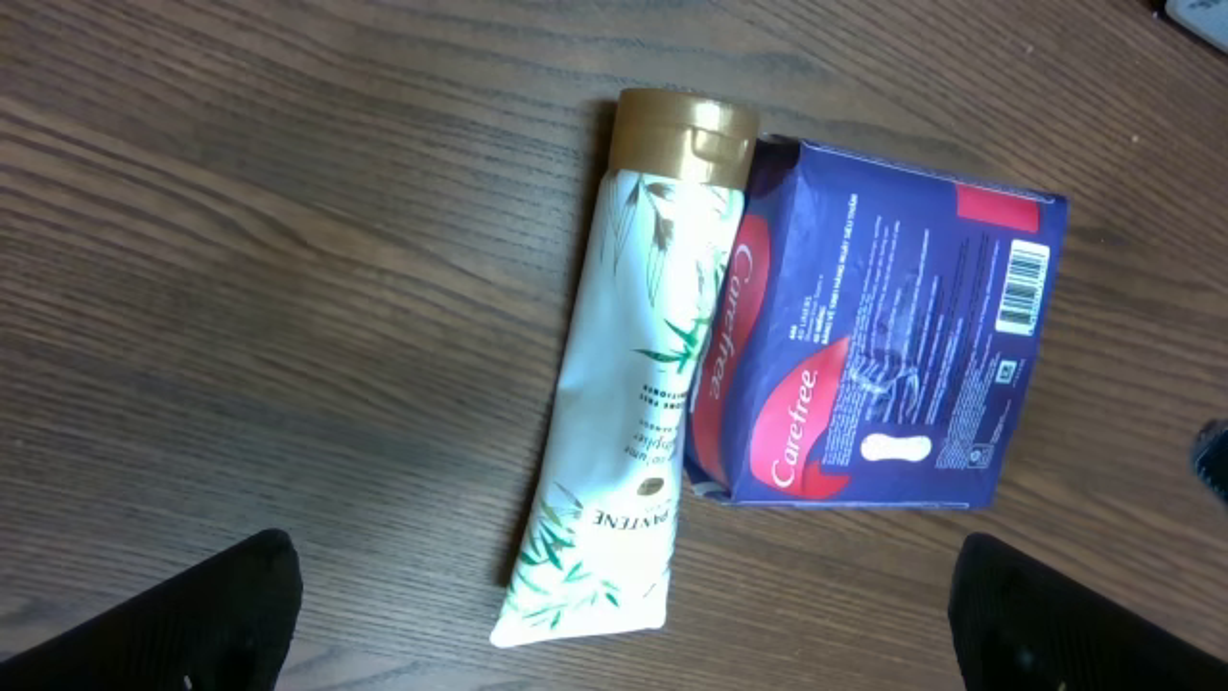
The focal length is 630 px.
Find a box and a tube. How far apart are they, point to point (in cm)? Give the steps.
Box: pixel (858, 392), depth: about 21.0 cm
Tube: pixel (590, 576), depth: about 22.9 cm
Offset across the image: about 11.5 cm
Depth offset = 22.9 - 21.0 = 1.9 cm
Distance = sqrt(offset across the image^2 + depth offset^2) = sqrt(11.5^2 + 1.9^2) = 11.7 cm
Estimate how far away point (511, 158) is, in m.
0.223
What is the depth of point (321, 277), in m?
0.216
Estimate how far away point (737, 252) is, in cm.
20.4
